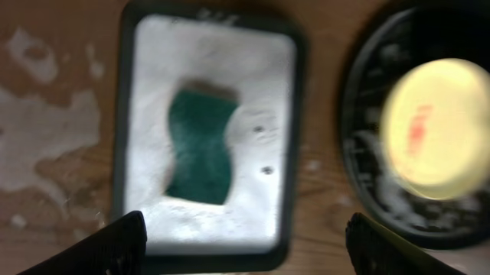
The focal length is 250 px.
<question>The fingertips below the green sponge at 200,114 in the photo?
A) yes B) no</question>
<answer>A</answer>
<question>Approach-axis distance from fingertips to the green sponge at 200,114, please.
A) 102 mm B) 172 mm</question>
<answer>B</answer>
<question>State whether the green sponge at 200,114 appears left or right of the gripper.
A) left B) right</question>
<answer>A</answer>
